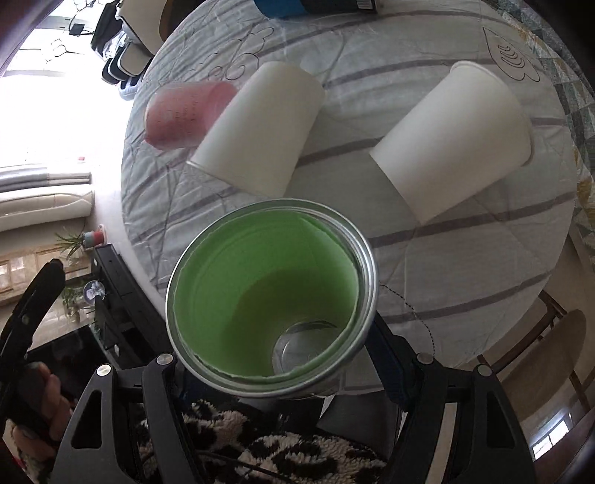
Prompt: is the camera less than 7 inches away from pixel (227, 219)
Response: Yes.

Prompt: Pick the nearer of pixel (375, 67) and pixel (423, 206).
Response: Pixel (423, 206) is nearer the lens.

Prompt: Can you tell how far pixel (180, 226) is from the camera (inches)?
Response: Depth: 7.7 inches.

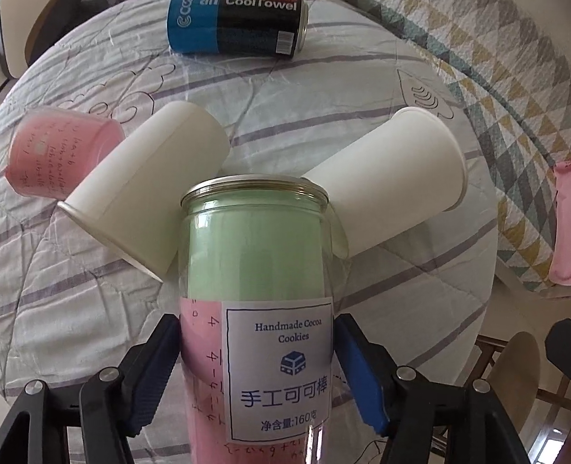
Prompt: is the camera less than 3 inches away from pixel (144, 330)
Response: No.

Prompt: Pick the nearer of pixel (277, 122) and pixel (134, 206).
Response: Pixel (134, 206) is nearer the lens.

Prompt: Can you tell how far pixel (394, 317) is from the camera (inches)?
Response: Depth: 6.8 inches.

